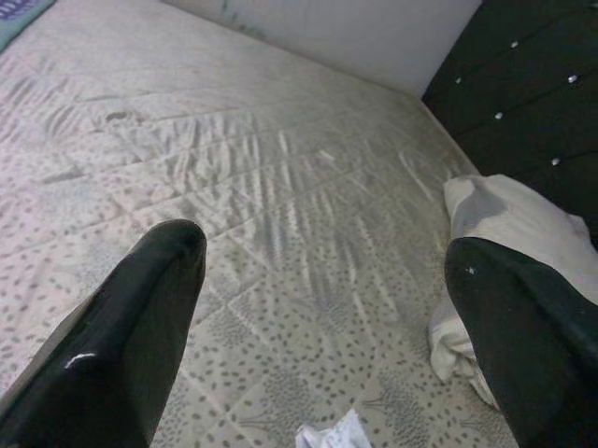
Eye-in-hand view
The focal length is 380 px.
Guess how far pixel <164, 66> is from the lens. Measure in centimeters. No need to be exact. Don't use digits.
eighty-five centimetres
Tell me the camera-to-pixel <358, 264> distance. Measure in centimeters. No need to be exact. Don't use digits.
sixty-five centimetres
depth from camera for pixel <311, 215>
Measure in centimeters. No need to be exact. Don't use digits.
sixty-nine centimetres
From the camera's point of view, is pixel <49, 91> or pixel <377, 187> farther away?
pixel <377, 187>
